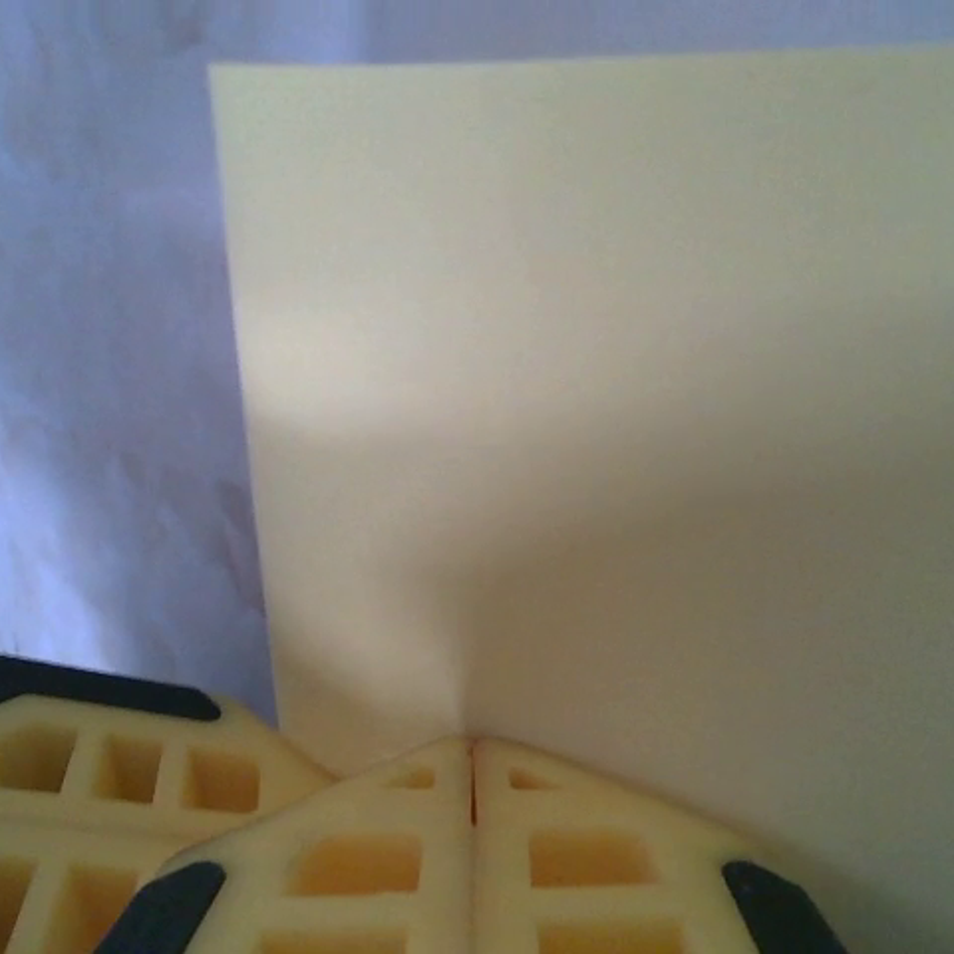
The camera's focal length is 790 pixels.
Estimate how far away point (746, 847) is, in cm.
6.5
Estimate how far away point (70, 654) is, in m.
0.194
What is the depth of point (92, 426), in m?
0.160
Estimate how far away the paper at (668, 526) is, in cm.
7.2
